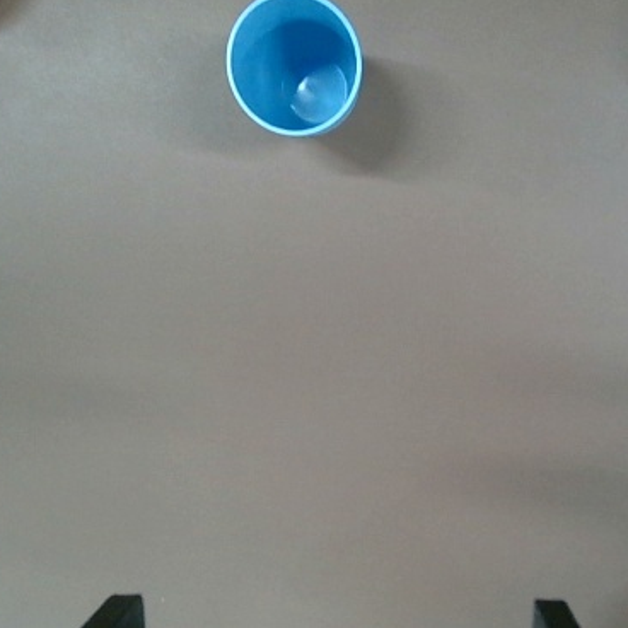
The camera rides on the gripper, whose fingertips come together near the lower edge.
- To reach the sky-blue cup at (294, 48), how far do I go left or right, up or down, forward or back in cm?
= 5.0 to the left, 24.8 up and 31.6 forward
